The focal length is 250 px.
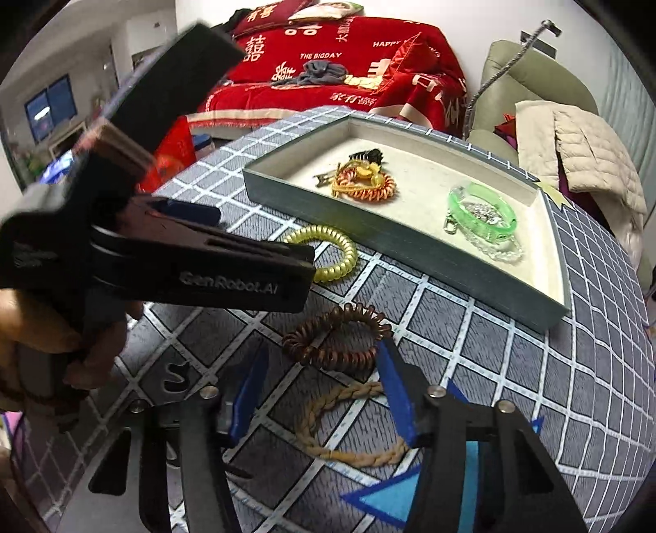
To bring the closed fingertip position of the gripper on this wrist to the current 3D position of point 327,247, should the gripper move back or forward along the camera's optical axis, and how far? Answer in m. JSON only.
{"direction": "forward", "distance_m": 0.062}

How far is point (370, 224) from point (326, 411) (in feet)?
0.404

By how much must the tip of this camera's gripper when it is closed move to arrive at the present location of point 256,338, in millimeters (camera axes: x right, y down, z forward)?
(-40, -2, 17)

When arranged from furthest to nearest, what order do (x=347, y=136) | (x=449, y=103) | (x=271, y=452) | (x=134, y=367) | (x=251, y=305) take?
(x=449, y=103)
(x=347, y=136)
(x=134, y=367)
(x=271, y=452)
(x=251, y=305)

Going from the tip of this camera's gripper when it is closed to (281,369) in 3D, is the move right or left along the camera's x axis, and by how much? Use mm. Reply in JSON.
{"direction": "left", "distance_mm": 23}

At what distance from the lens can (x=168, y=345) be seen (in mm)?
141

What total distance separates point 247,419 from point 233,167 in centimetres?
28.9

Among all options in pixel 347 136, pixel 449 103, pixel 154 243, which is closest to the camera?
pixel 154 243

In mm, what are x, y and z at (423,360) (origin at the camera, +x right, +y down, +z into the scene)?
(61, 48, 136)

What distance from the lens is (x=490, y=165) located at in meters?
0.247

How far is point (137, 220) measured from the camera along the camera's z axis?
70 mm

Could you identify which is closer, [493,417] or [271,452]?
[493,417]

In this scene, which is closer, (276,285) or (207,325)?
(276,285)

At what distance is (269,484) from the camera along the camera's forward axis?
9.4 cm

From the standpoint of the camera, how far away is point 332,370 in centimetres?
12.4

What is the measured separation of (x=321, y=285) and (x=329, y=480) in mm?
121

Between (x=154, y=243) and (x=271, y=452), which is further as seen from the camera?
(x=271, y=452)

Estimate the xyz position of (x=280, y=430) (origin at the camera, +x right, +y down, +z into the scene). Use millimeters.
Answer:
(-21, 78, 113)

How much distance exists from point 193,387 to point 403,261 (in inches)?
6.48

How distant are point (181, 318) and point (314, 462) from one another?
124mm

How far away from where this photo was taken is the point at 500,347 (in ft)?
0.450

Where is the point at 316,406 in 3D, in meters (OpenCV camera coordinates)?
(-0.002, 0.065, 0.118)

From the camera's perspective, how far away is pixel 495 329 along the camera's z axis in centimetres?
14.5

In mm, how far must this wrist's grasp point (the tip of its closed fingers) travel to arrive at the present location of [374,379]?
34

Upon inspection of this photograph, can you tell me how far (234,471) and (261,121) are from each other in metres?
1.420

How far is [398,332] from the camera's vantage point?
5.82 inches

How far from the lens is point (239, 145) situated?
317 mm
